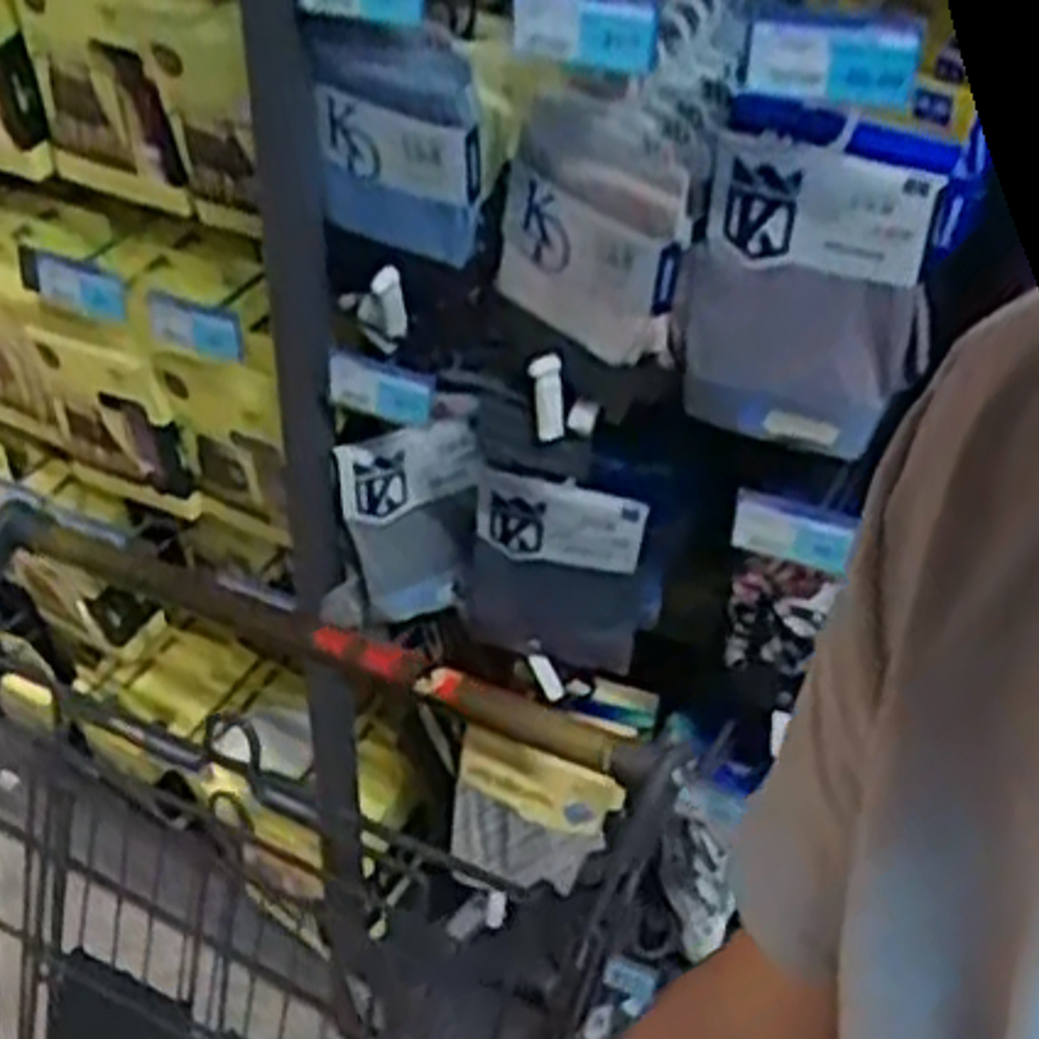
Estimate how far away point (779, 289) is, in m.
0.799
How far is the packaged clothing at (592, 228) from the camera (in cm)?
87.3
